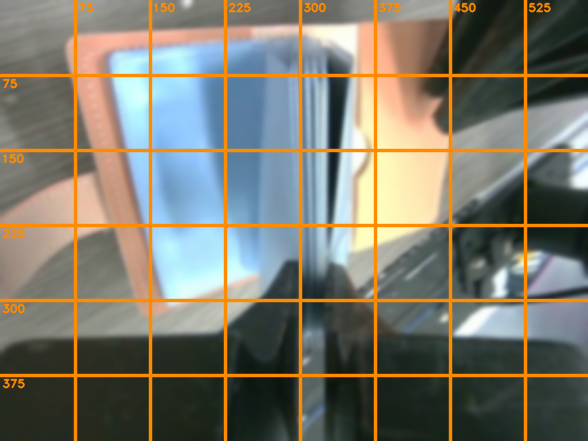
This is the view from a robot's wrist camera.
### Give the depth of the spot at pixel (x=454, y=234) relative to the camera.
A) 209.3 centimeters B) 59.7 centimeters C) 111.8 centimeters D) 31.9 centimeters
D)

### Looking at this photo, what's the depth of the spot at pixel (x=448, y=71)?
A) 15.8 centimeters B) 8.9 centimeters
A)

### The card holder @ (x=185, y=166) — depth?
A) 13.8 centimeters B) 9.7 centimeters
A)

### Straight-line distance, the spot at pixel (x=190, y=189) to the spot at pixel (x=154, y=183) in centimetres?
1.2 centimeters.

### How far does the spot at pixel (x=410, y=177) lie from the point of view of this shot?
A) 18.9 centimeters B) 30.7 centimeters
A)

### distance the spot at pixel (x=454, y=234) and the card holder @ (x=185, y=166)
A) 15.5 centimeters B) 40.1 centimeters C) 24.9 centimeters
C)

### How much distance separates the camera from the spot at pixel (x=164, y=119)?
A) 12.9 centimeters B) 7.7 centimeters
A)

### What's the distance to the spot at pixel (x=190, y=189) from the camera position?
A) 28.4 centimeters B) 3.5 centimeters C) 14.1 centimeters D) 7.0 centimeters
C)

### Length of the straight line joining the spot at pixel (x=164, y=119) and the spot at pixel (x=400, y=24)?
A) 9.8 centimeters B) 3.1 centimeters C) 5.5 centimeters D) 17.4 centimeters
A)

